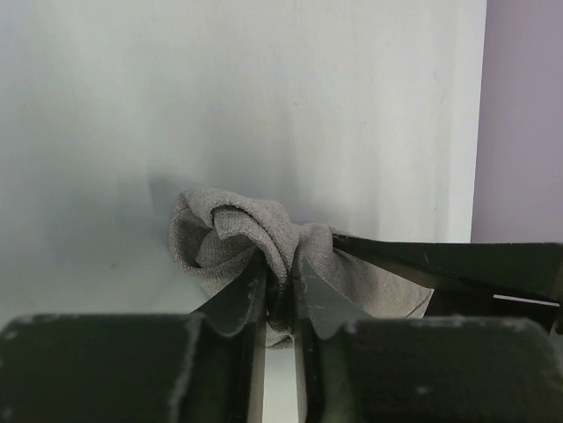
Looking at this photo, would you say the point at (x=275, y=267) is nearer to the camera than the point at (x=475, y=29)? yes
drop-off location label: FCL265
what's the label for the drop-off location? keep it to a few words FCL265
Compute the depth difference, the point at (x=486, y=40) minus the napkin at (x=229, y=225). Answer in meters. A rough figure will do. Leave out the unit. 0.51
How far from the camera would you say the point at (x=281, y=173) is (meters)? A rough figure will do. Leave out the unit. 0.19
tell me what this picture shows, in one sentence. a crumpled grey cloth is at the black gripper jaws, over a pale white surface.
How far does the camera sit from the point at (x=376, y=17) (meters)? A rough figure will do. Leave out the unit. 0.26
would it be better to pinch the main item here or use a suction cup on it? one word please pinch
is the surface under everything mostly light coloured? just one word yes
